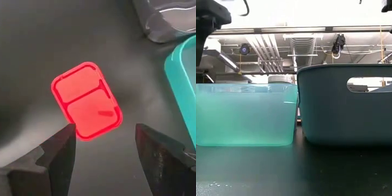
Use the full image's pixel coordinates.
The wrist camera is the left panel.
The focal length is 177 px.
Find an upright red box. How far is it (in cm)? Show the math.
Position in the image: (86, 100)
Endpoints: (70, 69), (103, 133)
Size in pixels = sqrt((103 - 70)^2 + (133 - 69)^2) = 72 px
Actual size: about 6.5 cm
Depth = focal length * actual size / size in pixels = 177 * 6.5 / 72 = 16.0 cm
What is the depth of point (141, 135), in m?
0.094
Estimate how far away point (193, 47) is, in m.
0.222
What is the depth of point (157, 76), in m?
0.232
